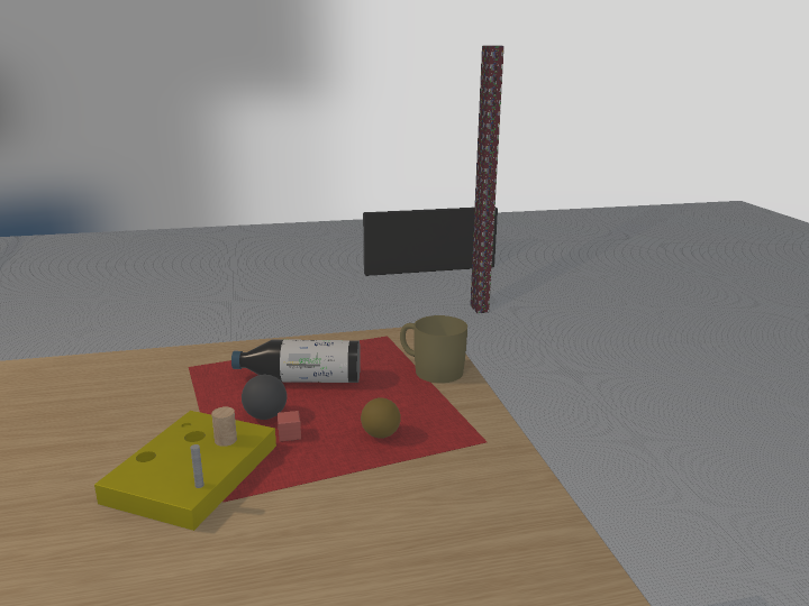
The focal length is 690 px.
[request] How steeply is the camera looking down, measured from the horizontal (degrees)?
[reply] Roughly 21°.
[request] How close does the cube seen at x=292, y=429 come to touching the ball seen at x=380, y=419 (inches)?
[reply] Roughly 3.4 in.
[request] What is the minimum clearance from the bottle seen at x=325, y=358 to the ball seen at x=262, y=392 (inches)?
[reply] Roughly 2.1 in.
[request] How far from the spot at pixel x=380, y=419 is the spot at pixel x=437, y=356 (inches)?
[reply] Roughly 8.0 in.
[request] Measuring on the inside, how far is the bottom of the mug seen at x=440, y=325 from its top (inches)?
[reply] Roughly 3.2 in.
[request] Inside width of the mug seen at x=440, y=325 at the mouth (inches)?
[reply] Roughly 3.4 in.
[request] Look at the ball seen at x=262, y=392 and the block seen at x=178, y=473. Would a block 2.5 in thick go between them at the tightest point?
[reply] Nope.
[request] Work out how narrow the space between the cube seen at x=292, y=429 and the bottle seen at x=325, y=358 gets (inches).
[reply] Roughly 4.7 in.
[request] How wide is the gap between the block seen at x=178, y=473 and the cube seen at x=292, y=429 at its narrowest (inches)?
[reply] Roughly 0.4 in.
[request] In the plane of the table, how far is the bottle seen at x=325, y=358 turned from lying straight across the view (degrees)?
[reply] Roughly 1°.
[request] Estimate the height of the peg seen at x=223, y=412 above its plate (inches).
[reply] Roughly 1.7 in.
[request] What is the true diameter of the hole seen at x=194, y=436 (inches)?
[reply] Roughly 1.1 in.
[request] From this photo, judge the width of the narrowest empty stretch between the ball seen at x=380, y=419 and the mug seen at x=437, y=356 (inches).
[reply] Roughly 6.0 in.
